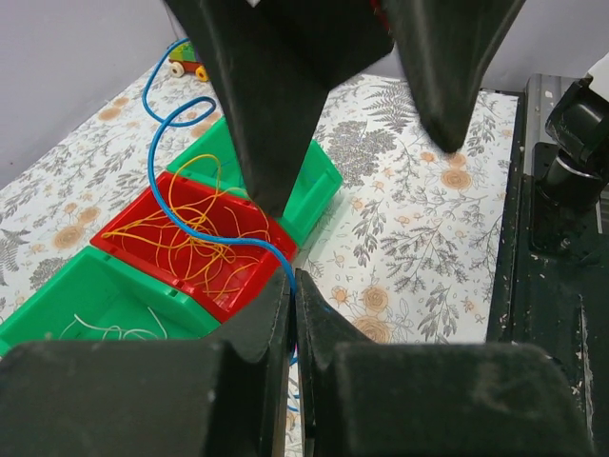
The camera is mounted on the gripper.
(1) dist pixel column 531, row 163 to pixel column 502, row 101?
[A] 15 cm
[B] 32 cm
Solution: [A] 15 cm
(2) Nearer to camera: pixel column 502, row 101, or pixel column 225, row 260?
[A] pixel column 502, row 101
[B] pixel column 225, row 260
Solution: [B] pixel column 225, row 260
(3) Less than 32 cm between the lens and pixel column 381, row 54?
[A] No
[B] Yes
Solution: [B] Yes
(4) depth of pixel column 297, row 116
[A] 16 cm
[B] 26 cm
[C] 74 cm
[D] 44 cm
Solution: [A] 16 cm
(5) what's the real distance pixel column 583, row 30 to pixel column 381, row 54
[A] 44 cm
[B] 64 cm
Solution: [B] 64 cm
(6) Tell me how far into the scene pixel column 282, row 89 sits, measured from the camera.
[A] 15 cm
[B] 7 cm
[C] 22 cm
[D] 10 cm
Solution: [A] 15 cm
